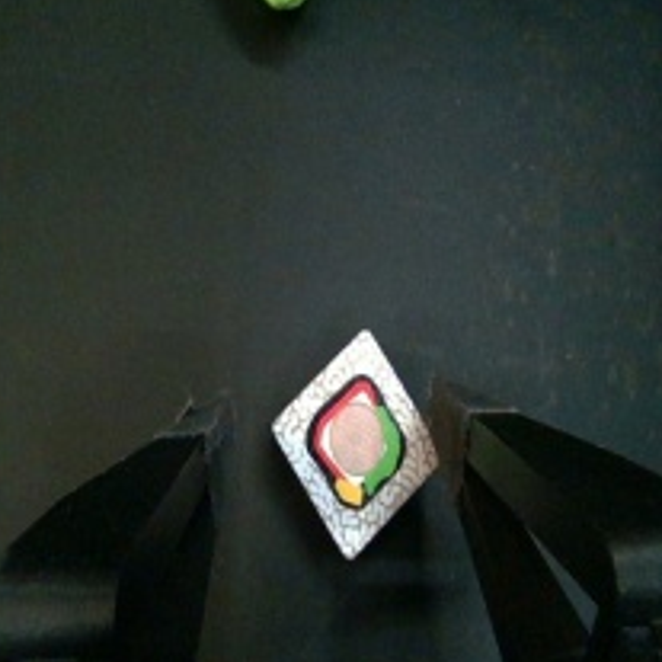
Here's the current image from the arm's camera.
(1) Compared with the point at 618,660, is the point at 420,219 closer to the camera? True or false?
Solution: false
(2) Depth to the point at 97,84, please. [cm]
Solution: 18.5 cm
(3) Estimate the camera's range to the point at 43,116. [cm]
Solution: 18.2 cm
(4) I'd like the distance from the camera to the point at 100,532. [cm]
Solution: 7.7 cm
(5) Report the depth value at the point at 161,180. [cm]
Solution: 17.9 cm
(6) I need to know if the point at 39,458 is closer than 20 cm to the camera. True or false?
Solution: true
